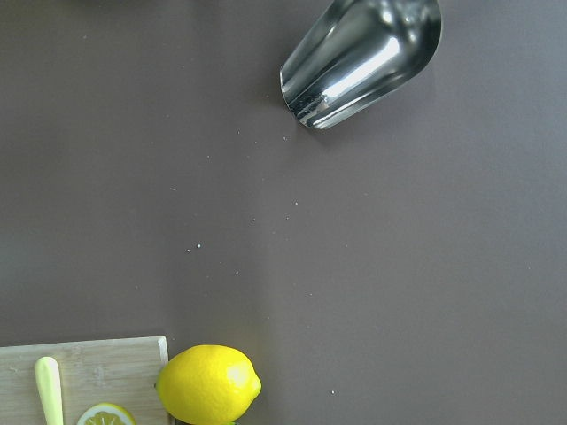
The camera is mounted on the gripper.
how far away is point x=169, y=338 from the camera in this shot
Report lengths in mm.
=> 399
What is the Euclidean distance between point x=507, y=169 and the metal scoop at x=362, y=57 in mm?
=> 166
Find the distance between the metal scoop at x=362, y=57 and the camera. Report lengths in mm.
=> 356
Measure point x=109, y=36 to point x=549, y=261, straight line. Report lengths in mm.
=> 468
